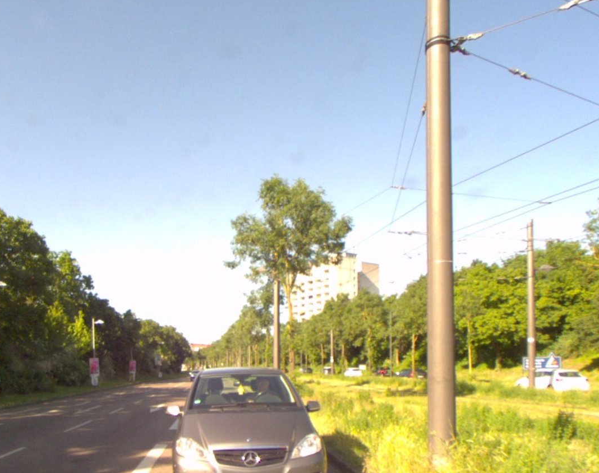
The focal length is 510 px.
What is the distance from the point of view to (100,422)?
1504cm

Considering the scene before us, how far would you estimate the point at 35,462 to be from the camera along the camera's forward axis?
8.27 m

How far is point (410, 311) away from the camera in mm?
39332

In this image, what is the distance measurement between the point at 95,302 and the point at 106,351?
288 inches

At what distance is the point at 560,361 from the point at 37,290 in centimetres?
3791

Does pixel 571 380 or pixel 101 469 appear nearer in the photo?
pixel 101 469

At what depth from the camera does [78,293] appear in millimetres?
54060

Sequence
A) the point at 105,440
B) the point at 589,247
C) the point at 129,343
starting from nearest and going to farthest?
1. the point at 105,440
2. the point at 589,247
3. the point at 129,343

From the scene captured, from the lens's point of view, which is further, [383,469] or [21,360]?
[21,360]

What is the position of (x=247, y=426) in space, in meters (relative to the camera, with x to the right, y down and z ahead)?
(-0.60, 2.16, 5.61)

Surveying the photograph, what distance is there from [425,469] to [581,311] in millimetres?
48837

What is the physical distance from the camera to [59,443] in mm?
10584

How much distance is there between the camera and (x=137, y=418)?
16174 millimetres

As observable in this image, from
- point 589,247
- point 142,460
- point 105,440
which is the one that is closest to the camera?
point 142,460

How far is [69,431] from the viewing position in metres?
13.0

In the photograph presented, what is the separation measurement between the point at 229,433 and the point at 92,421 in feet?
40.7

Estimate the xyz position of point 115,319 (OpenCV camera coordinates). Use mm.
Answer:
(-21582, 9035, 56457)

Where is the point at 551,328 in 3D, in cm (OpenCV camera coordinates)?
(2621, 1051, 6049)

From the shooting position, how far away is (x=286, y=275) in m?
20.0

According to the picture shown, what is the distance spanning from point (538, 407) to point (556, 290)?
122 feet

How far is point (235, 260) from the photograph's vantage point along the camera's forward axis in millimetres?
21198

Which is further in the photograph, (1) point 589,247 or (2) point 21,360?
(2) point 21,360

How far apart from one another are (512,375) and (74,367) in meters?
40.3
